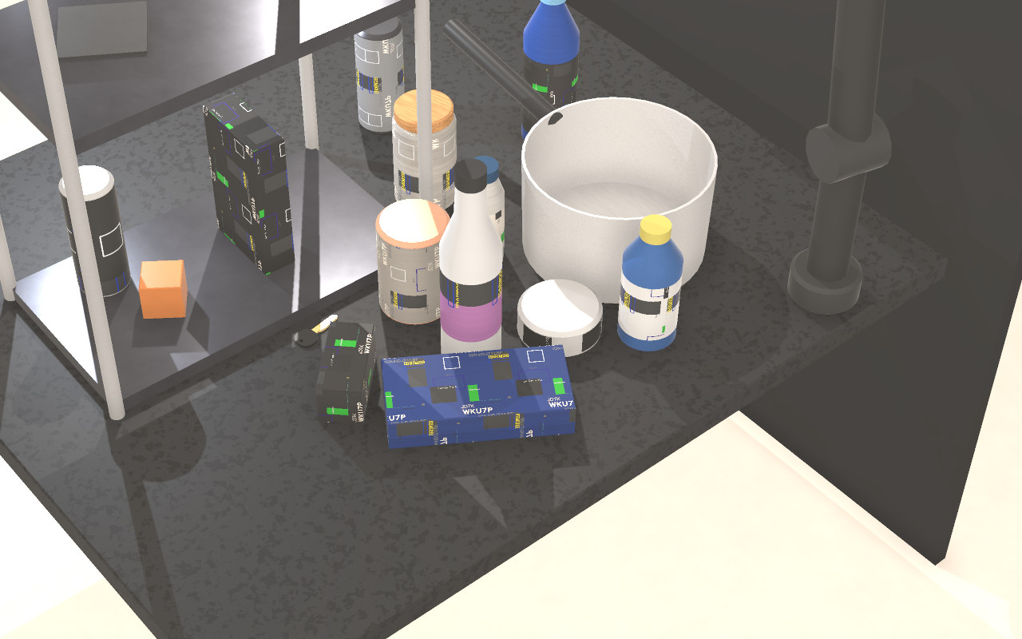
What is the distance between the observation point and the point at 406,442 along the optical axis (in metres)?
1.74

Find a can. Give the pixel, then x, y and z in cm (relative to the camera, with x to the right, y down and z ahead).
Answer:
(379, 73), at (-14.4, -27.0, 202.8)

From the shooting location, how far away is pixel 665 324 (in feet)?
5.97

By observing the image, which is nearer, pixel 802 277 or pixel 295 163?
pixel 802 277

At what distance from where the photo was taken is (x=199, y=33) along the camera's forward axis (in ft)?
5.45

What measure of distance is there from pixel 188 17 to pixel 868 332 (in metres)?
1.01

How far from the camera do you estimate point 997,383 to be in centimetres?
266.1

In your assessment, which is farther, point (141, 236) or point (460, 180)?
point (141, 236)

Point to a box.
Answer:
(477, 396)

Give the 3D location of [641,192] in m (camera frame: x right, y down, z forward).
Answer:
(0.142, -0.139, 2.014)

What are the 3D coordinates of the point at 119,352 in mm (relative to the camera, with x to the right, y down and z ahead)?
(-383, 32, 1807)

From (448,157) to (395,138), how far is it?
5.9 cm

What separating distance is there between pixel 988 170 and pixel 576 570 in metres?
0.76

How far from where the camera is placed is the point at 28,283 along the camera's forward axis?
1.88 metres

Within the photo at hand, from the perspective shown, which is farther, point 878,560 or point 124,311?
point 878,560

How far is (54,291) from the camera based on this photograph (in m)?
1.87

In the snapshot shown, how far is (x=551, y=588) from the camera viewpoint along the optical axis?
7.810 ft

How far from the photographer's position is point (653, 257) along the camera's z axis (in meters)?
1.77

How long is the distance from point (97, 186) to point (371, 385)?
0.33 metres
